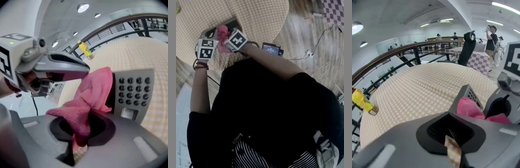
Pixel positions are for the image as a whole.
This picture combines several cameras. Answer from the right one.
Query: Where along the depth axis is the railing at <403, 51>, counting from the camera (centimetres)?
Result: 75.1 cm
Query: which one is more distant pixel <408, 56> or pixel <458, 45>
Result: pixel <408, 56>
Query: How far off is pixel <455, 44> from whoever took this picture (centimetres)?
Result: 278.0 cm
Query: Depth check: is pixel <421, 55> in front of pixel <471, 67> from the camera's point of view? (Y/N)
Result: Y
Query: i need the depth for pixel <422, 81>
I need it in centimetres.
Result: 40.5 cm
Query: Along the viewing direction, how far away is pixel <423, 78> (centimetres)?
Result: 44.2 cm
